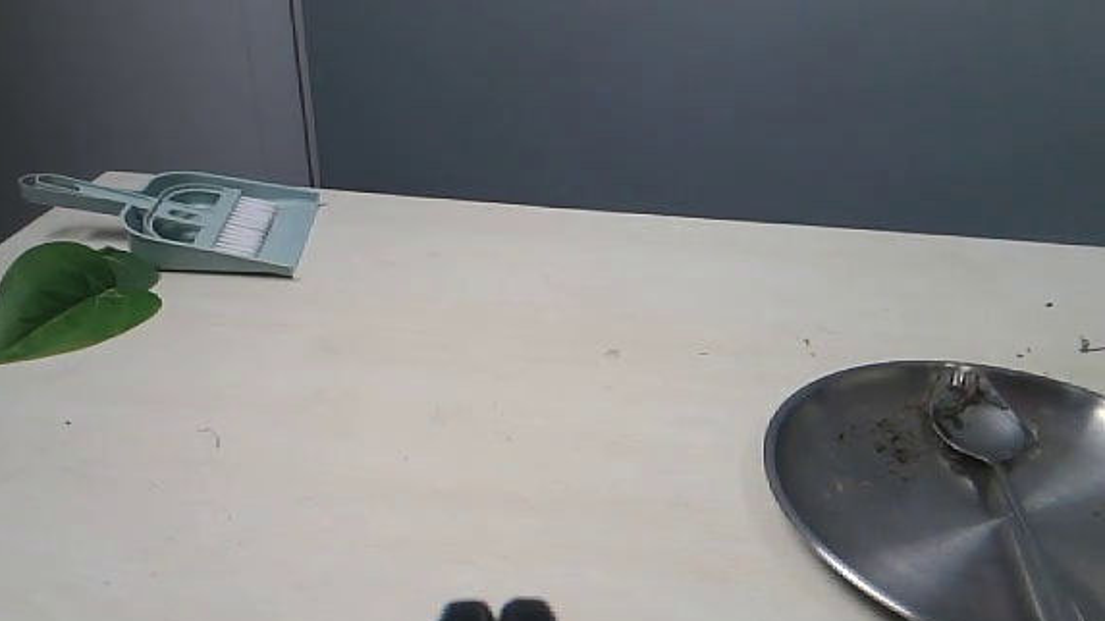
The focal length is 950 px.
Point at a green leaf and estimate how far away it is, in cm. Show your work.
Location: (134, 270)
Edge pixels: (105, 260), (155, 285)
Span in pixels = √((155 - 105)² + (285 - 260)²) = 56 px
Actual span ≈ 3.4 cm
Depth = focal length · actual span / span in pixels = 950 · 3.4 / 56 = 57.7 cm
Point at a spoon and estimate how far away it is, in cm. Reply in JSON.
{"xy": [974, 419], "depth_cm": 44.6}
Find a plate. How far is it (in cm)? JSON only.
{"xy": [901, 512], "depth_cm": 40.3}
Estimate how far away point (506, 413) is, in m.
0.471
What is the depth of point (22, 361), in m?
0.507
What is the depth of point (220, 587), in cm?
36.9
